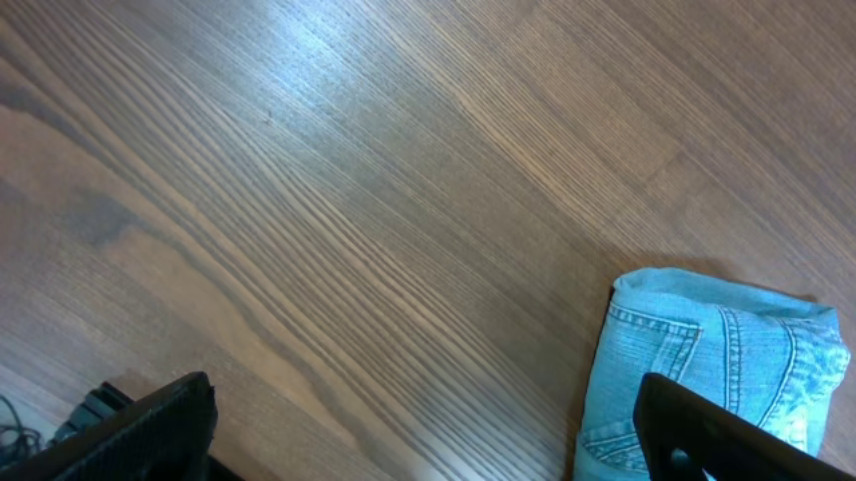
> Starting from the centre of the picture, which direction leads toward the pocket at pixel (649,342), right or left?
Right
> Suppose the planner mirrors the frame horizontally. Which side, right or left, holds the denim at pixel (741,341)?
Left
